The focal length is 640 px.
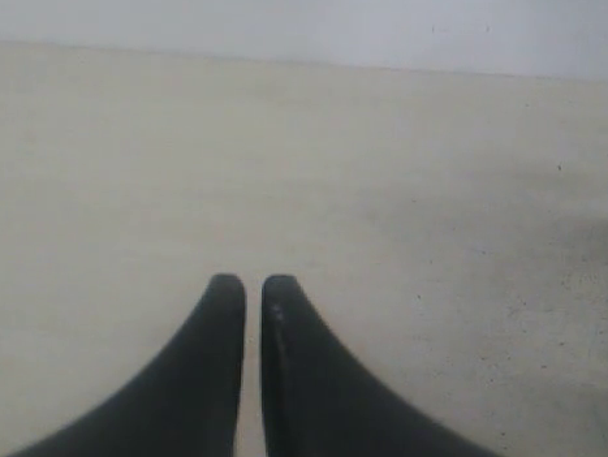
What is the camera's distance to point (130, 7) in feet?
2.028

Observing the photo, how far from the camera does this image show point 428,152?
0.522 m

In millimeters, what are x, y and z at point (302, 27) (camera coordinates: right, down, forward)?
(-1, -201, 630)

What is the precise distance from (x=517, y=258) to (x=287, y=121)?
23.0 cm

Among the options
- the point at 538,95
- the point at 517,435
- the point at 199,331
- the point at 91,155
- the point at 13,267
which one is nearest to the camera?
the point at 199,331

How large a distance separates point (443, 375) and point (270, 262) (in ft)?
0.408

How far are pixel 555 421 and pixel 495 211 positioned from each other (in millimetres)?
172

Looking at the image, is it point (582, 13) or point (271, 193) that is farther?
point (582, 13)

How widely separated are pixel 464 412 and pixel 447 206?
17.4 centimetres

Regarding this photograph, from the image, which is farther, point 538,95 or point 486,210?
point 538,95

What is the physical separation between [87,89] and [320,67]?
0.234m

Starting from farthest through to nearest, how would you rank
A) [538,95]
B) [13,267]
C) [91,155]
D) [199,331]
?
[538,95]
[91,155]
[13,267]
[199,331]

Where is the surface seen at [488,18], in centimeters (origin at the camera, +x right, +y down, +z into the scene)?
(18.0, -20.4, 62.4)

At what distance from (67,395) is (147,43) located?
1.387 ft

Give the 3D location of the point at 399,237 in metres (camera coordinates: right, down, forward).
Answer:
(0.063, 0.006, 0.433)

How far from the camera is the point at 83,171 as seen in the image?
483 millimetres

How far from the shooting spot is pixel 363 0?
614 mm

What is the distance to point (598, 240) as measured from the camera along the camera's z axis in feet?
1.441

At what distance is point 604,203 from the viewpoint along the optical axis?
474 mm

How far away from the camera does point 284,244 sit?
16.62 inches

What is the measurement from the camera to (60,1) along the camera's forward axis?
0.616 metres

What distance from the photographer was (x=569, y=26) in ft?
2.054

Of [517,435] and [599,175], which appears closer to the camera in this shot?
[517,435]
